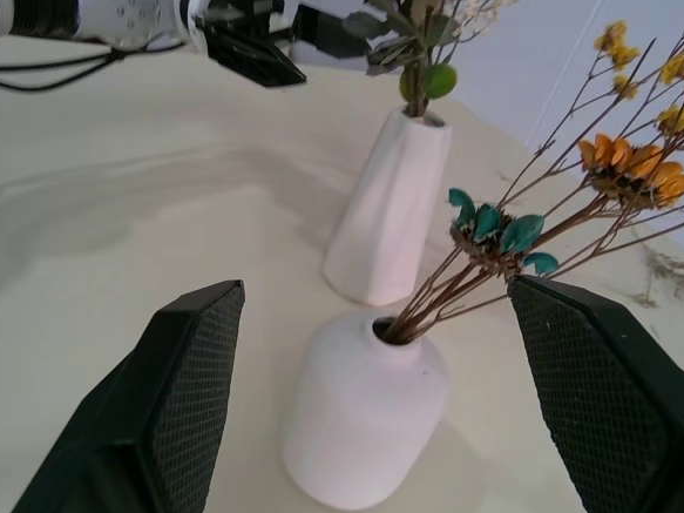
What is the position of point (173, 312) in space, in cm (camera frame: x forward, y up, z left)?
(7.7, -0.9, 2.8)

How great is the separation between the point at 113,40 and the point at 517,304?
1.062ft

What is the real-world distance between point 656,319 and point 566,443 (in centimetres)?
46.1

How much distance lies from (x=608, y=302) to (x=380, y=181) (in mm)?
247

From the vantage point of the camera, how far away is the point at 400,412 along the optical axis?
0.197 meters

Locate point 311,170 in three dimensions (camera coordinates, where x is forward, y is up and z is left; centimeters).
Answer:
(49.8, 9.3, 3.3)

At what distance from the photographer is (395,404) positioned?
0.197 meters

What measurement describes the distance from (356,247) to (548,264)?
0.187 m

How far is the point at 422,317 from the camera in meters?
0.197

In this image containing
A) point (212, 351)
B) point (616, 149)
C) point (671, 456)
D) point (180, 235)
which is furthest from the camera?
point (180, 235)

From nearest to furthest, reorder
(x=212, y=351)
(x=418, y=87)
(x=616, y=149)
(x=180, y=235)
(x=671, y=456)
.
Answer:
(x=671, y=456) → (x=212, y=351) → (x=616, y=149) → (x=418, y=87) → (x=180, y=235)

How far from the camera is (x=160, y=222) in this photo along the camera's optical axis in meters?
0.378

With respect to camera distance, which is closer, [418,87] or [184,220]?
[418,87]

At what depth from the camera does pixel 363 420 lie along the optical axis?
0.197 m

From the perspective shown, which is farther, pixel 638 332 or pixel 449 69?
pixel 449 69

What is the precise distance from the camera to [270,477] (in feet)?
0.784

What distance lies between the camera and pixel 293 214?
1.417 ft

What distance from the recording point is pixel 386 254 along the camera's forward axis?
33.6 centimetres

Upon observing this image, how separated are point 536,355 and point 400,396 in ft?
0.370

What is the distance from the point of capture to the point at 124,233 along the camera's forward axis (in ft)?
1.175

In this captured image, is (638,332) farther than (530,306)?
No

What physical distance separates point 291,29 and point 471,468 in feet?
1.094

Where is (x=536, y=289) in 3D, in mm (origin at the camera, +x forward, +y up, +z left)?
(91, -6, -39)
